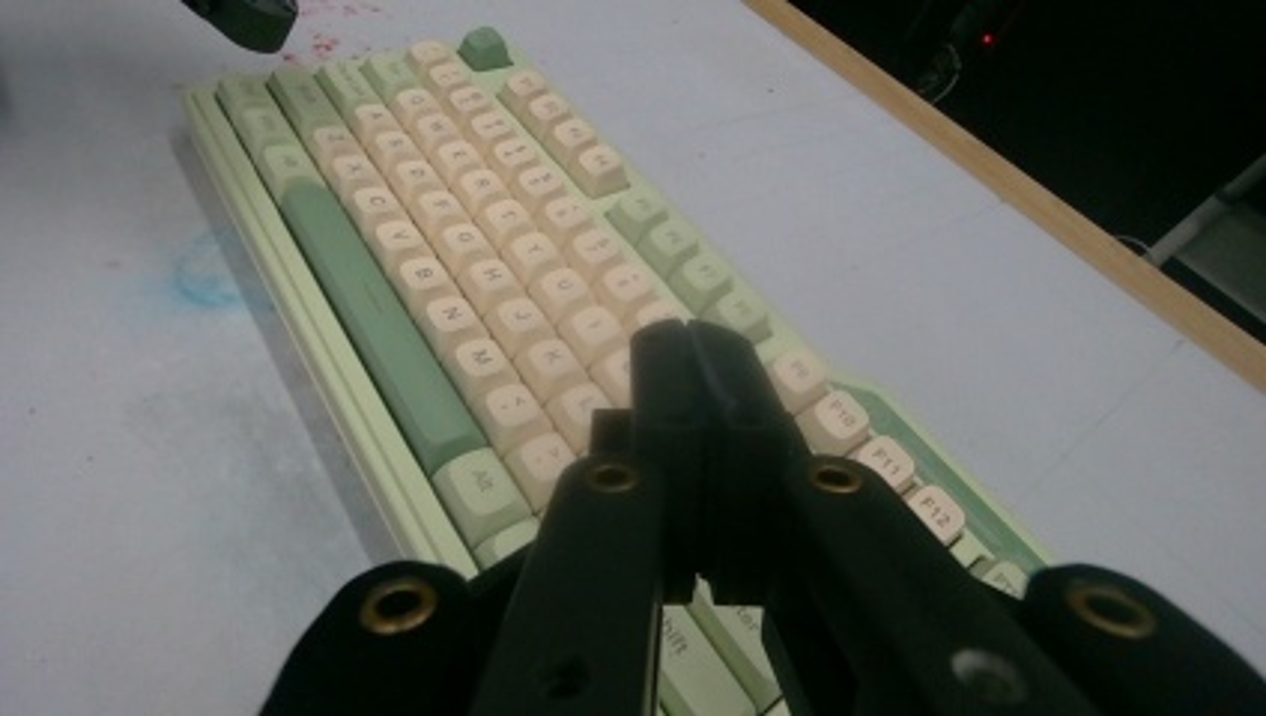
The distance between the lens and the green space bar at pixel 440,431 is 6.9 inches.
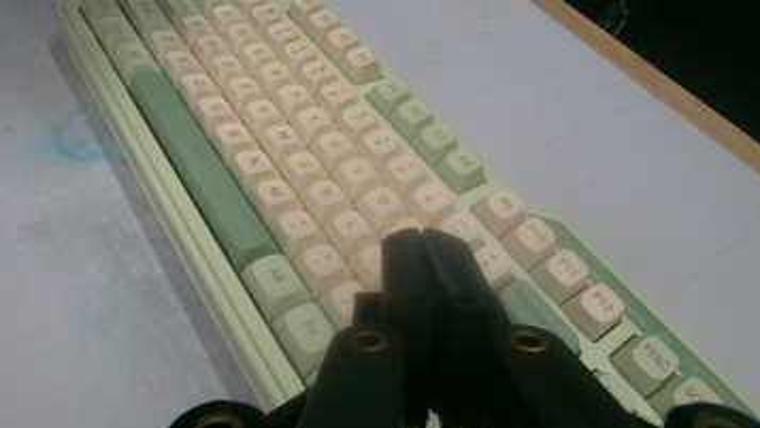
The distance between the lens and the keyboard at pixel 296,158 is 7.9 inches.
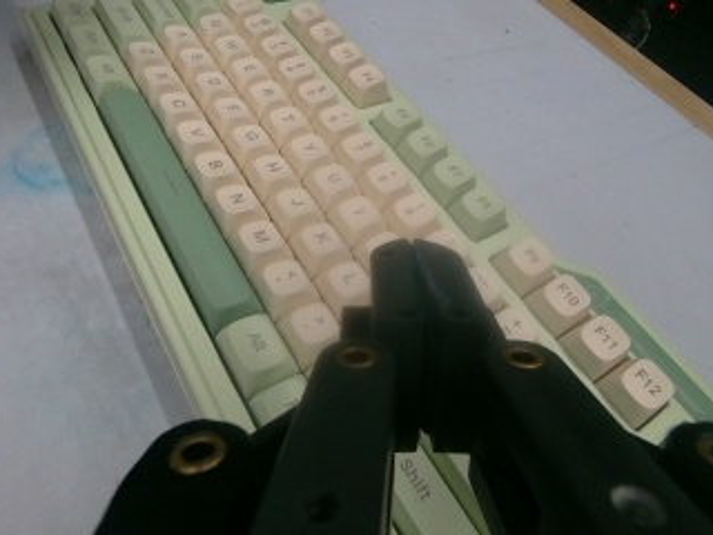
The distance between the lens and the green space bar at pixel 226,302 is 5.9 inches.
